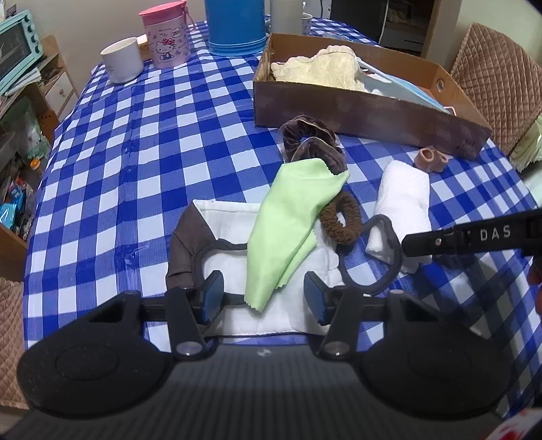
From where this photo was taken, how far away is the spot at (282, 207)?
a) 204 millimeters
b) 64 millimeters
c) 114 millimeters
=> a) 204 millimeters
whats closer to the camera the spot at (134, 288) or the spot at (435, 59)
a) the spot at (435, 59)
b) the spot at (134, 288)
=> b) the spot at (134, 288)
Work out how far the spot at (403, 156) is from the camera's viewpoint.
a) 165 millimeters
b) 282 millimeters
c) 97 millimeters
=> b) 282 millimeters
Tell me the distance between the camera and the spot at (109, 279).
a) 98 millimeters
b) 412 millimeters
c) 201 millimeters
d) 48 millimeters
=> c) 201 millimeters
